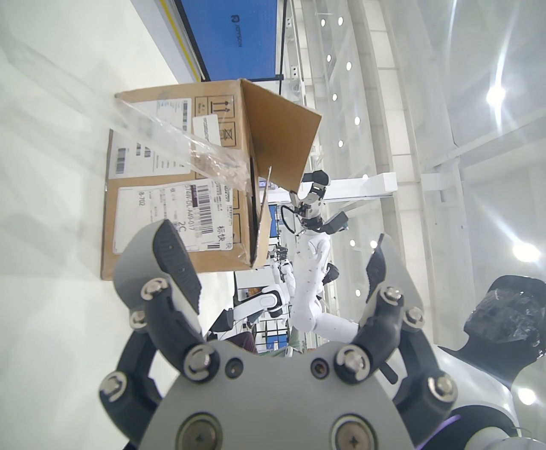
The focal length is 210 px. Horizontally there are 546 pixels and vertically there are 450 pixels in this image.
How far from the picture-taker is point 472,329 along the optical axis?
1.555 ft

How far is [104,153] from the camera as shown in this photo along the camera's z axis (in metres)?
0.23

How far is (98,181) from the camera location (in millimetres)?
218

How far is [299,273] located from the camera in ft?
2.25

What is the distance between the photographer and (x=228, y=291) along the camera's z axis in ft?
2.56

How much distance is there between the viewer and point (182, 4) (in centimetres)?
175.5

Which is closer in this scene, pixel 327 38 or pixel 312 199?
pixel 312 199

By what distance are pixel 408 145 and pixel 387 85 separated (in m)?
1.99

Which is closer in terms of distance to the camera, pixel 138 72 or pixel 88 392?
pixel 88 392

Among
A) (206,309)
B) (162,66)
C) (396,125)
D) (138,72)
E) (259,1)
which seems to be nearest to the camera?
(138,72)

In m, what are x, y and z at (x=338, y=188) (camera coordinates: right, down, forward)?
(2.116, -1.294, 7.278)

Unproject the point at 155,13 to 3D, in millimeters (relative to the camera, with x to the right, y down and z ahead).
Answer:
(-1034, -1761, 1541)

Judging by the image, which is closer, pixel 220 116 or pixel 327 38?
pixel 220 116

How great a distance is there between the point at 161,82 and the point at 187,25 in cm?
248.3

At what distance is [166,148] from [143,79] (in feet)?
0.67

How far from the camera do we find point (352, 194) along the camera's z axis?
734.2 cm

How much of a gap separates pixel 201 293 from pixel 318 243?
373 millimetres

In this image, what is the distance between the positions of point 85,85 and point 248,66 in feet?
9.80

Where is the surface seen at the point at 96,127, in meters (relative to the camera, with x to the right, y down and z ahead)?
(-0.208, -0.110, 0.218)

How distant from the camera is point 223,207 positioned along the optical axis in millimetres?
228

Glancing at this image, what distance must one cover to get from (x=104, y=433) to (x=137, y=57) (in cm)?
49.2

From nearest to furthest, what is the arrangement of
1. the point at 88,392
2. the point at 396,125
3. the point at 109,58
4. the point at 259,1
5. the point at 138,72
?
1. the point at 88,392
2. the point at 109,58
3. the point at 138,72
4. the point at 259,1
5. the point at 396,125

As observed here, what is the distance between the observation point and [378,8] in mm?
5903
